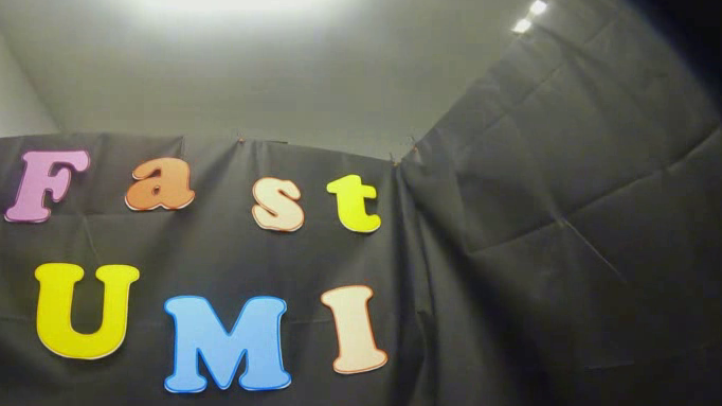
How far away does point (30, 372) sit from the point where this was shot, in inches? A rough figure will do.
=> About 20 inches.
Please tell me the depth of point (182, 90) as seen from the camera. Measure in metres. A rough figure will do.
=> About 2.19 metres.
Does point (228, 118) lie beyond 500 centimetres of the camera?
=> No.
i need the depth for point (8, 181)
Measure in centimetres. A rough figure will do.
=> About 78 centimetres.
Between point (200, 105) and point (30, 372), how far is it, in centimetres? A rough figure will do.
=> About 229 centimetres.
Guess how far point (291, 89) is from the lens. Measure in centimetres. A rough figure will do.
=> About 236 centimetres.
